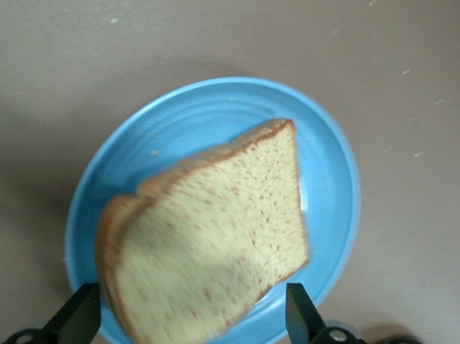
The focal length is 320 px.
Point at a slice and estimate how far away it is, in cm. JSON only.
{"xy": [191, 248], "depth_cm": 17.4}
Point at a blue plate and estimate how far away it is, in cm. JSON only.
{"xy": [200, 115], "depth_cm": 19.3}
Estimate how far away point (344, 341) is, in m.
0.100
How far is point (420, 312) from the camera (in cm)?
34.2
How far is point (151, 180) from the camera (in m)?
0.185
